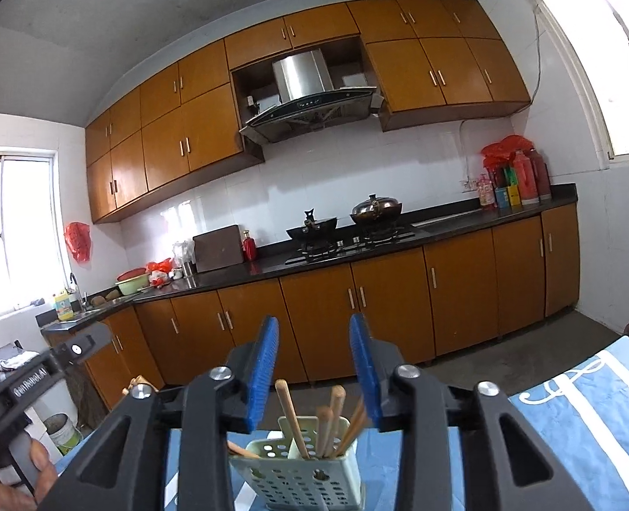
Given 200 centimeters, is the surface at (445, 374) nearer the camera than that?
=> yes
I want the one farther from the camera, the basket located at (297, 476) or the surface at (277, 66).
=> the surface at (277, 66)
how far is the surface at (479, 362) from the basket located at (297, 476) in real life
I need it in centimeters.
=> 147 centimeters
Compute the depth of the surface at (332, 281) in camera coordinates. I need it in centimeters.
=> 138 centimeters
